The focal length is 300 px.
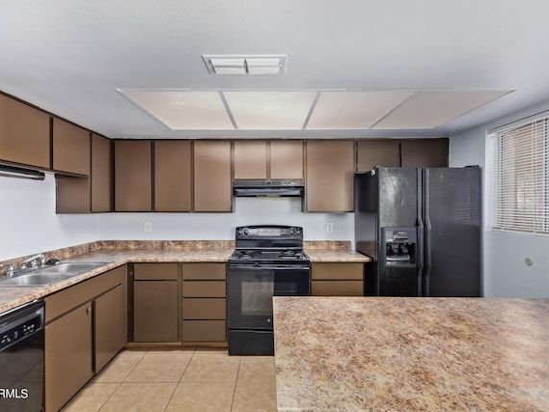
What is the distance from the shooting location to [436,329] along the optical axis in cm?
126

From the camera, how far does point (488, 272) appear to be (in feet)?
9.12

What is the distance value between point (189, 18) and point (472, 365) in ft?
5.33

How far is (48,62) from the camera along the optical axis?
1.55 meters

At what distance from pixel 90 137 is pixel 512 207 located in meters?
3.93

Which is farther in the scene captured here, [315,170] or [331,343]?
[315,170]

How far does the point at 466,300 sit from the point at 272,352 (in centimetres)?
185

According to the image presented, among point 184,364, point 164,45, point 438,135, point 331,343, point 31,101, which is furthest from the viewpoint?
point 438,135

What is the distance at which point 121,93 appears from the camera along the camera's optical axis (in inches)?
77.7

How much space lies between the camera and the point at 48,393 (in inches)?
73.7

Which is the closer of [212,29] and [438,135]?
[212,29]

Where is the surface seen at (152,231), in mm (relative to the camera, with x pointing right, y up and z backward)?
(-1453, -300, -3552)

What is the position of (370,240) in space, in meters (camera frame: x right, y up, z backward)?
(0.95, -0.34, -2.97)

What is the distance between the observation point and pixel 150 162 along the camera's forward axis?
130 inches

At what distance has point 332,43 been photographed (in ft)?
4.64

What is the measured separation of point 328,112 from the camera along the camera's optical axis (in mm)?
2426

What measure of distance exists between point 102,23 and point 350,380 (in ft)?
5.29

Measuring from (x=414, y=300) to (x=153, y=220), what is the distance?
115 inches

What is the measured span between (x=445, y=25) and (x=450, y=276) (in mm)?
2271

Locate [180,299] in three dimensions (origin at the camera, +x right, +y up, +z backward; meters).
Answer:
(-0.93, -0.93, -2.97)

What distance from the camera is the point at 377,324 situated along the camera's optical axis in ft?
4.31

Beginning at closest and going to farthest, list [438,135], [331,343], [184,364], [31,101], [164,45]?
1. [331,343]
2. [164,45]
3. [31,101]
4. [184,364]
5. [438,135]
